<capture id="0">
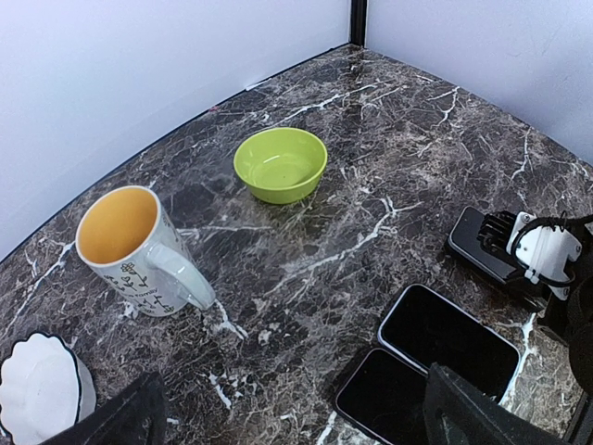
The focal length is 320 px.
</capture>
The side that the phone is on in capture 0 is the right.
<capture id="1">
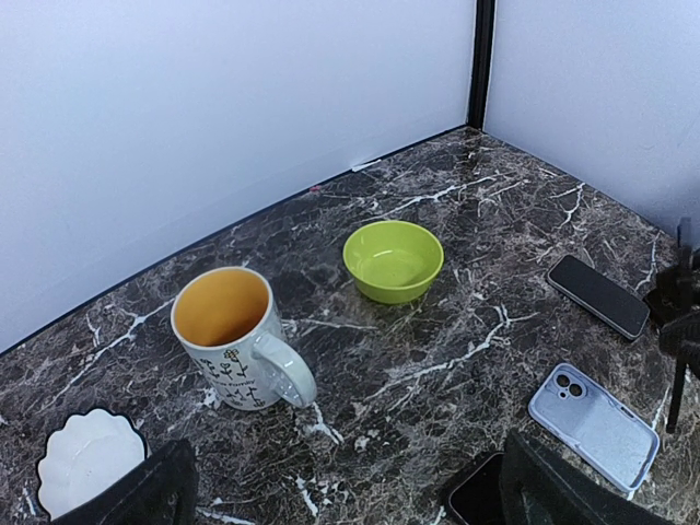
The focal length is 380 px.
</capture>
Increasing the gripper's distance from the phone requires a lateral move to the left.
